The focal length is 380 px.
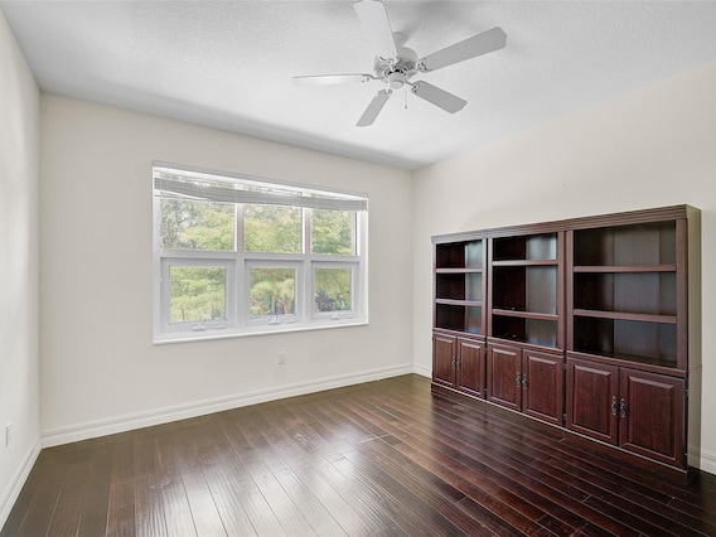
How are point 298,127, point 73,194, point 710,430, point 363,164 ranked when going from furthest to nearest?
point 363,164
point 298,127
point 73,194
point 710,430

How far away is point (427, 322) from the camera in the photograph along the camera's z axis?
4845 millimetres

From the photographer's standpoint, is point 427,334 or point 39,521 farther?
point 427,334

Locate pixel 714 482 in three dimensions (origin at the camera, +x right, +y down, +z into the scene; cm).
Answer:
(225, 135, 237)

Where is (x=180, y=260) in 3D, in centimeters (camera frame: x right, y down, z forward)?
(-169, -8, 360)

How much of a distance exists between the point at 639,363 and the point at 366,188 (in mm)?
3226

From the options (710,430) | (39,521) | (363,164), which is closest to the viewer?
(39,521)

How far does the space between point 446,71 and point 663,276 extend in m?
2.21

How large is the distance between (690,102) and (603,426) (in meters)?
2.41

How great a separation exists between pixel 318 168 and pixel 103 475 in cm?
332

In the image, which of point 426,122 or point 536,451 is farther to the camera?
point 426,122

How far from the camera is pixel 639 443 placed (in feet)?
8.53

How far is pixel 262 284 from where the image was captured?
408 centimetres

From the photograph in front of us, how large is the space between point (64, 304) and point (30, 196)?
85cm

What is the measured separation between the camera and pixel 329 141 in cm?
399

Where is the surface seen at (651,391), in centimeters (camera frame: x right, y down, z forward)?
(199, 84, 256)

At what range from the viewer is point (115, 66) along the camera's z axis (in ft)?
8.45

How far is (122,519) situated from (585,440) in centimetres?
315

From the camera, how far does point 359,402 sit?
3.83 meters

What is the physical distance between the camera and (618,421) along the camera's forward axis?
8.91 feet

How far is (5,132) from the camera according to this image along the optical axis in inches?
84.6

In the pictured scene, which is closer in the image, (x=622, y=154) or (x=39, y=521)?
(x=39, y=521)

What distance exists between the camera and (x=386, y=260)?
191 inches
